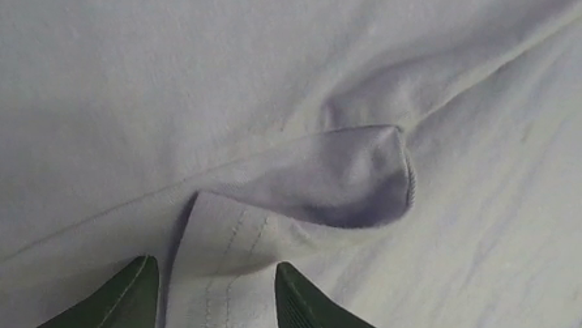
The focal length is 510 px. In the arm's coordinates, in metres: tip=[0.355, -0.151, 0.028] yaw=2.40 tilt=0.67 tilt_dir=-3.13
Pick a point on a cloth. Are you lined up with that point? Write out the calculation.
Cloth: at (376, 89)
Spot straight below the gripper: (200, 258)
Offset right in the picture ≈ 0.059 m
Offset up in the picture ≈ 0.046 m
Picture right, in the arm's axes = (cos(yaw), sin(yaw)) = (cos(2.40), sin(2.40)) = (-0.737, 0.675)
Picture up, in the arm's axes = (-sin(yaw), cos(yaw)) = (-0.675, -0.737)
Move = offset right × picture right + offset up × picture up = 0.059 × (-0.737, 0.675) + 0.046 × (-0.675, -0.737) = (-0.075, 0.006) m
New position = tip + move = (0.355, -0.151) + (-0.075, 0.006) = (0.280, -0.145) m
Length of the move = √((-0.075)² + 0.006²) = 0.075 m
Lined up (within 0.02 m)? 0.075 ≥ 0.02, so no
